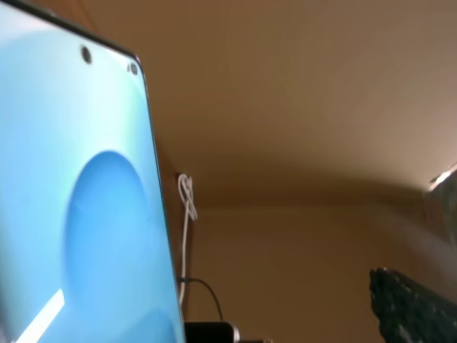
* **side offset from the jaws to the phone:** 3.0 centimeters left
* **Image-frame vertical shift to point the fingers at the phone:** up
